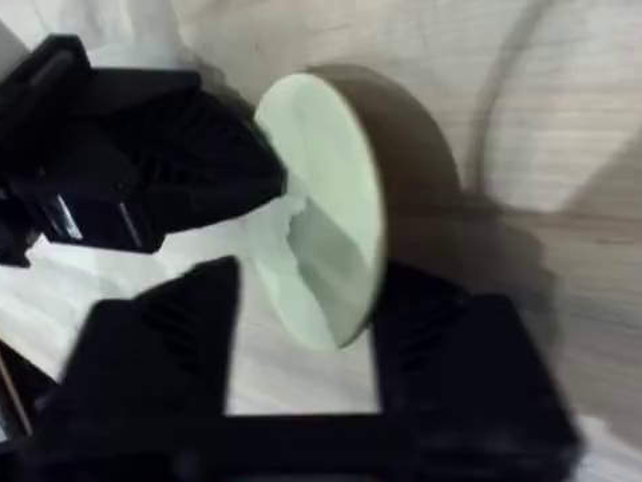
Question: What's the camera's distance to the spot at pixel [577, 176] (m)?
Answer: Close to 0.157 metres.

Question: What's the camera's distance to the spot at pixel [115, 27] (m)?
Answer: Close to 0.280 metres.

Question: What's the camera's distance to the spot at pixel [99, 208] (m)?
Answer: Close to 0.187 metres.

Question: What's the camera's distance to the spot at pixel [480, 244] (m)?
Answer: Close to 0.186 metres.

Question: What's the camera's distance to the spot at pixel [104, 268] (m)?
Answer: Close to 0.427 metres.

Question: What's the camera's distance to the spot at pixel [242, 91] (m)?
Answer: Close to 0.235 metres.

Question: Could you estimate how far the spot at pixel [347, 248] is from the camera (m)?
Answer: It's roughly 0.182 metres from the lens.

